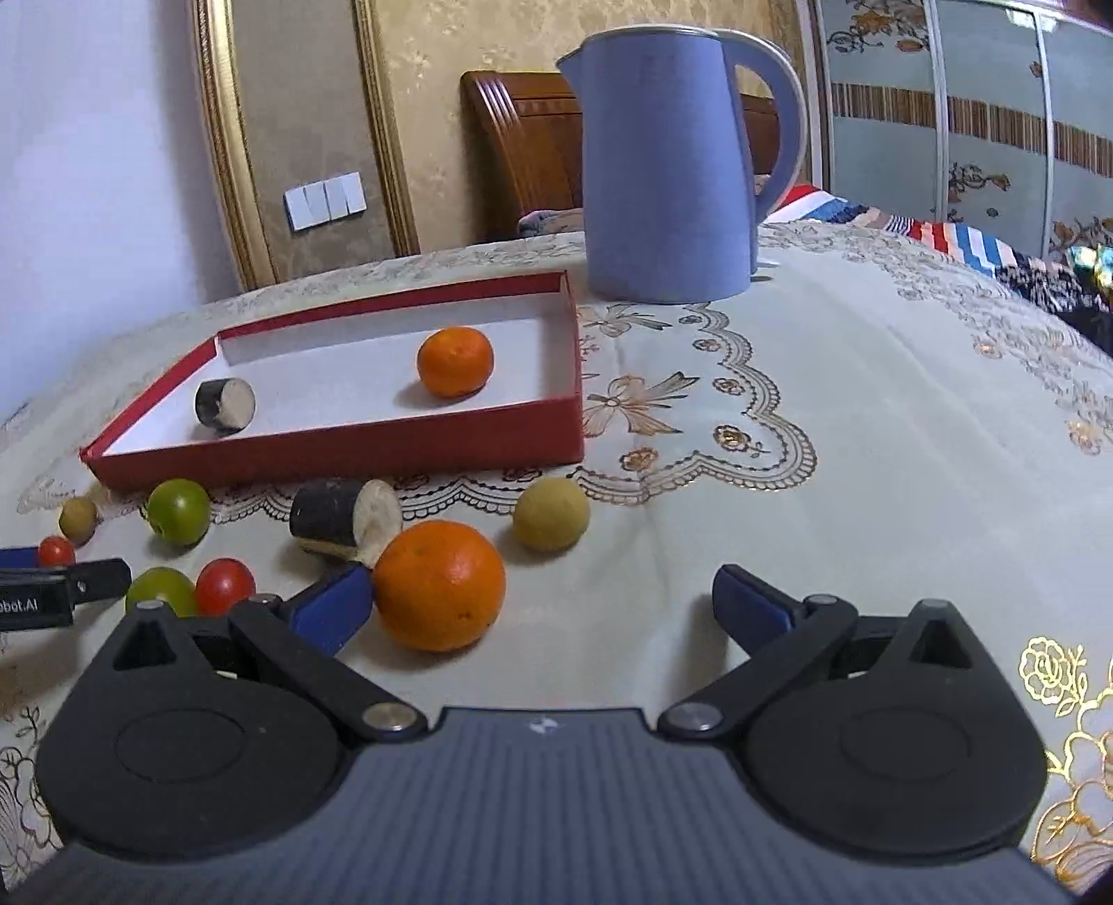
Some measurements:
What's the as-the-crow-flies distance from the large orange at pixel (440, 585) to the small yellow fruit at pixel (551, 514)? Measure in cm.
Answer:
My estimate is 5.4 cm.
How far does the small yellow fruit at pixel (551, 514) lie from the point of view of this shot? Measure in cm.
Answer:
Approximately 18.4 cm.
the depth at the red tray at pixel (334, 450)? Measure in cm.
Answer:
The depth is 23.1 cm.
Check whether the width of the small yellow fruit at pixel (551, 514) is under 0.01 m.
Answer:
Nope.
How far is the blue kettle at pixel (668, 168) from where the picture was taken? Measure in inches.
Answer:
14.0 in, roughly.
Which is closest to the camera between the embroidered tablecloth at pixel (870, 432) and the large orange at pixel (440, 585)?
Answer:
That's the large orange.
